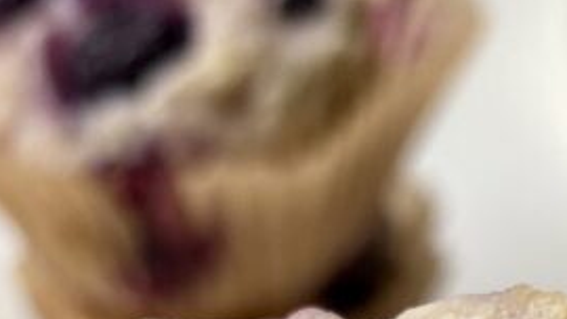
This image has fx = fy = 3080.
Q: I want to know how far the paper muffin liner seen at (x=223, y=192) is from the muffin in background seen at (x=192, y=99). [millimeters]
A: I'd say 13 mm.
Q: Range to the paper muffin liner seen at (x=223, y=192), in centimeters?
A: It's roughly 40.3 cm from the lens.
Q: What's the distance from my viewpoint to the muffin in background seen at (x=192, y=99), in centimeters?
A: Looks like 40.4 cm.
